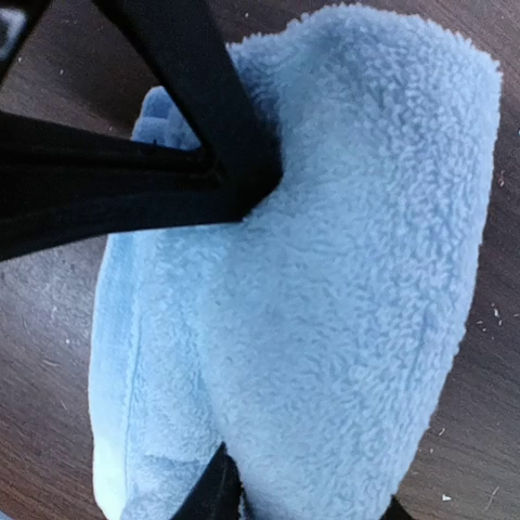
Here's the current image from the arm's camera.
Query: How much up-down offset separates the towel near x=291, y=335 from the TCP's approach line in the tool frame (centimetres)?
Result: up: 4.6 centimetres
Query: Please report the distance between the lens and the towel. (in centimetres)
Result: 6.9 centimetres
